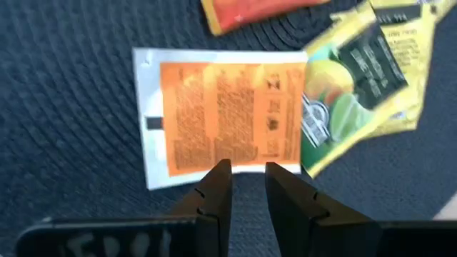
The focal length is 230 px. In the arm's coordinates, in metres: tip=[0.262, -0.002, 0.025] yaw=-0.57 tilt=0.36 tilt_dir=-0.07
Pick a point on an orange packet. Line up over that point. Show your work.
Orange packet: pixel (225, 118)
Going straight down, the gripper lands at: (242, 163)
Gap right in the picture ≈ -0.010 m
Gap up in the picture ≈ 0.025 m
Picture right, in the arm's axes = (cos(yaw), sin(yaw)) = (cos(-0.57), sin(-0.57)) = (0.842, -0.540)
Picture up, in the arm's axes = (-sin(yaw), cos(yaw)) = (0.540, 0.842)
Move = gap right * picture right + gap up * picture up = -0.010 * (0.842, -0.540) + 0.025 * (0.540, 0.842) = (0.005, 0.026) m
Goal = tip + move = (0.262, -0.002) + (0.005, 0.026) = (0.267, 0.024) m
Distance to move = sqrt(0.005^2 + 0.026^2) = 0.026 m
Lined up to begin with (within 0.02 m)? 0.026 >= 0.02, so no
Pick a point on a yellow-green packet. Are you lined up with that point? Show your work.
Yellow-green packet: pixel (364, 78)
Going straight down, the gripper lands at: (242, 163)
Gap right in the picture ≈ 0.069 m
Gap up in the picture ≈ 0.044 m
Picture right, in the arm's axes = (cos(yaw), sin(yaw)) = (cos(-0.57), sin(-0.57)) = (0.842, -0.540)
Picture up, in the arm's axes = (-sin(yaw), cos(yaw)) = (0.540, 0.842)
Move = gap right * picture right + gap up * picture up = 0.069 * (0.842, -0.540) + 0.044 * (0.540, 0.842) = (0.082, 0.000) m
Goal = tip + move = (0.262, -0.002) + (0.082, 0.000) = (0.344, -0.002) m
Distance to move = sqrt(0.082^2 + 0.000^2) = 0.082 m
Lined up (within 0.02 m)? 0.082 >= 0.02, so no
